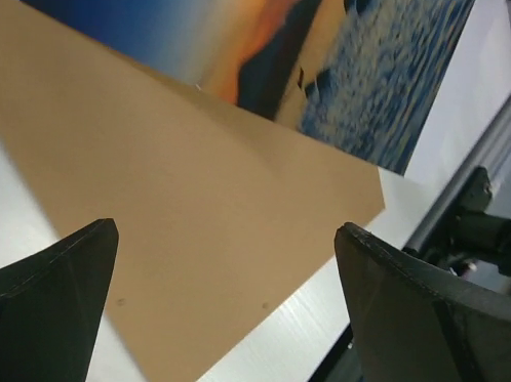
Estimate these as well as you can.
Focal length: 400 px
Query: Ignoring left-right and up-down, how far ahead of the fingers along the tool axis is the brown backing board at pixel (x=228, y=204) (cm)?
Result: 11.0
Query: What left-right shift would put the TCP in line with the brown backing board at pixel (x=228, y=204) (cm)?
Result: right 0.4
